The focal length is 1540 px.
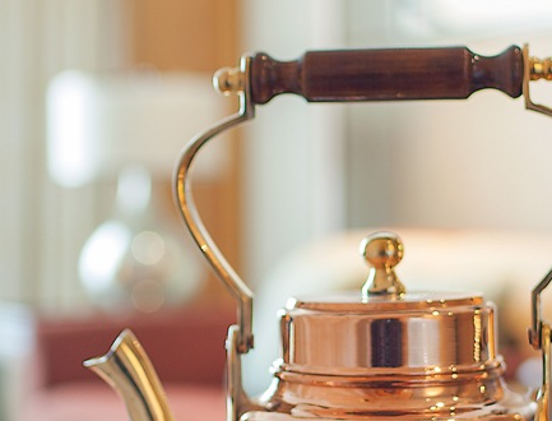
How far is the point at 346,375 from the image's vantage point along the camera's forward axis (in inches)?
34.0

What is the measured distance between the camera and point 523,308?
140 inches

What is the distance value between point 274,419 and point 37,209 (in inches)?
200

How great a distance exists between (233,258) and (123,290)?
123cm

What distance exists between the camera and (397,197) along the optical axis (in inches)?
199

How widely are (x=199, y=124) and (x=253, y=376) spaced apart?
4.70ft

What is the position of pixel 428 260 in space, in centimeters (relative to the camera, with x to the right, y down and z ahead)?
(39, 13, 397)

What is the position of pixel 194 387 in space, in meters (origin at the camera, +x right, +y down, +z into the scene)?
(-0.23, 0.51, 4.42)

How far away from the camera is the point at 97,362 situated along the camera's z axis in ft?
3.31

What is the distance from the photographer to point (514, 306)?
3581 mm

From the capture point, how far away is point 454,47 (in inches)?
37.1

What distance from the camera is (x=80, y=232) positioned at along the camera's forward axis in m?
5.90

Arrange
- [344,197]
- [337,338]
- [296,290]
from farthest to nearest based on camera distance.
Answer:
[344,197], [296,290], [337,338]

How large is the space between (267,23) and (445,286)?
2386 mm

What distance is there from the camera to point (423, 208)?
4.94 meters

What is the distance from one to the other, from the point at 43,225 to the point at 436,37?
6.16 feet

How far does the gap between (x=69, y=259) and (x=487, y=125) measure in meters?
1.97

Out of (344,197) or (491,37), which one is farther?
(344,197)

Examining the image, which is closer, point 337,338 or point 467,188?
point 337,338

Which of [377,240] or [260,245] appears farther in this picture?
[260,245]

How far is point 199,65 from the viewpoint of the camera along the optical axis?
615 centimetres

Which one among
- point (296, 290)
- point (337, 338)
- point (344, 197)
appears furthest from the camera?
point (344, 197)

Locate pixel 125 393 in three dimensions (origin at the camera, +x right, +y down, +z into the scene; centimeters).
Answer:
(-10, 12, 102)
